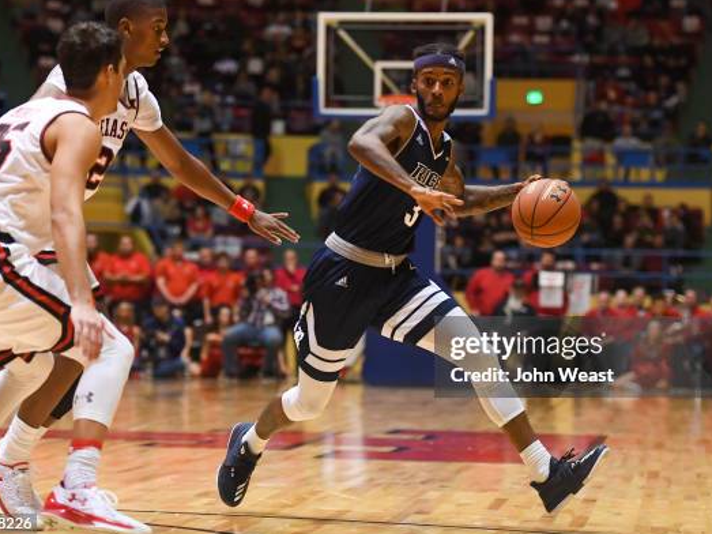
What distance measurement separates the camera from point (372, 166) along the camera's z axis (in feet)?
19.7

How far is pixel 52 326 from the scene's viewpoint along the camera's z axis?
4855 mm

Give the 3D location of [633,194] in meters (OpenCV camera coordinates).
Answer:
(4.53, -1.19, 20.70)

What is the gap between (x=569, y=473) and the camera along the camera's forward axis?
618 cm

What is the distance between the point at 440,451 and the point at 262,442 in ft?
9.29

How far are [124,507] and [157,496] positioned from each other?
0.39m

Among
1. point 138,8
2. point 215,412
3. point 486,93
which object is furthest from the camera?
point 486,93

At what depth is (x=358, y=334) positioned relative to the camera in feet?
21.5

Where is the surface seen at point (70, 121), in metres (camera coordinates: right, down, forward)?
(-1.09, -0.55, 4.83)

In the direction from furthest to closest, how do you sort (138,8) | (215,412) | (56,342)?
(215,412), (138,8), (56,342)

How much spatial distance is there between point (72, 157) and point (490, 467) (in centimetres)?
448

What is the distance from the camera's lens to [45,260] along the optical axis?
5.01m

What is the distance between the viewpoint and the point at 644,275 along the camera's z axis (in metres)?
17.0

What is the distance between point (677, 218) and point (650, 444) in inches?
387

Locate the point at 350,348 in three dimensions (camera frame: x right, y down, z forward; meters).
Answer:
(-0.03, 0.42, 6.60)

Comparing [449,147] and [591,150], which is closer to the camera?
[449,147]

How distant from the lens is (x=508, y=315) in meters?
15.6

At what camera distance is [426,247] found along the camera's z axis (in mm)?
15583

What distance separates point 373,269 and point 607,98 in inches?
665

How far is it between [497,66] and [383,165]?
17.5 metres

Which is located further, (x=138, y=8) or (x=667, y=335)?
(x=667, y=335)

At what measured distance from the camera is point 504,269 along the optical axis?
1654 centimetres

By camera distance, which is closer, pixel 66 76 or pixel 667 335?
pixel 66 76
